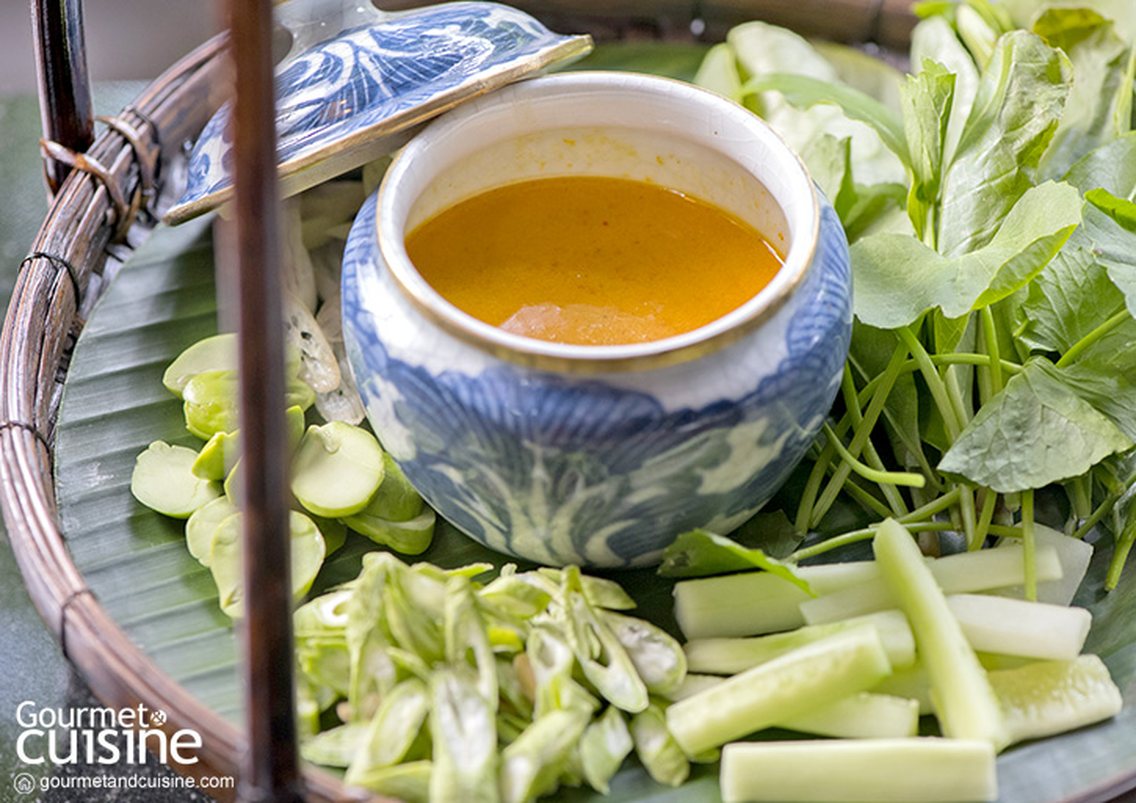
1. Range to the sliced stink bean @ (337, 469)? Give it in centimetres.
42.7cm
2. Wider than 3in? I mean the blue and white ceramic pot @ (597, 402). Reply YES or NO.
YES
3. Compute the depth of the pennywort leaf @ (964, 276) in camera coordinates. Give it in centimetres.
41.4cm
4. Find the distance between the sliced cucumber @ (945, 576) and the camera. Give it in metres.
0.407m
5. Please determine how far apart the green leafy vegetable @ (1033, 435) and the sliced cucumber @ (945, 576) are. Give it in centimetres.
3.7cm
